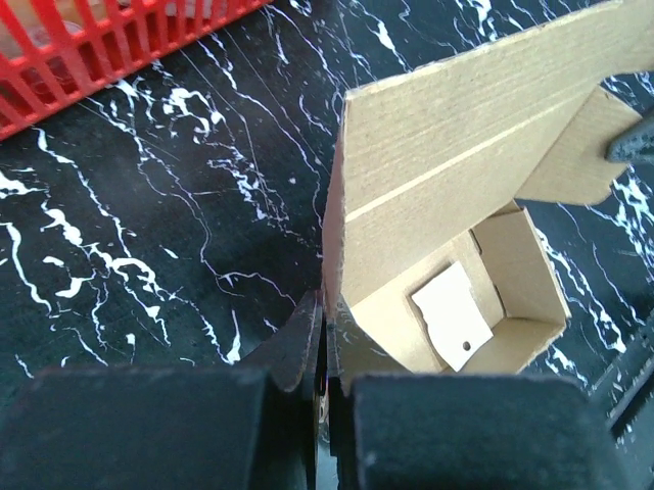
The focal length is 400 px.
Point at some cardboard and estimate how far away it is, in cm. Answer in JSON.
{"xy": [521, 130], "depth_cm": 17.8}
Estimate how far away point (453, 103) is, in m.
0.122
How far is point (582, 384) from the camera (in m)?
0.336
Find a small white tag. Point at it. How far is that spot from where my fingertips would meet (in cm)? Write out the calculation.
Where the fingertips would meet: at (323, 300), depth ≈ 14.9 cm
Small white tag: at (457, 329), depth ≈ 29.4 cm
Ahead = object depth - fingertip depth = 29.4 - 14.9 = 14.5 cm
Right of the fingertips ≈ 9.7 cm
Down from the fingertips ≈ 4.0 cm
Distance = √(ahead² + right² + down²) = √(14.5² + 9.7² + 4.0²) = 17.9 cm
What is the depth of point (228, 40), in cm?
31.3
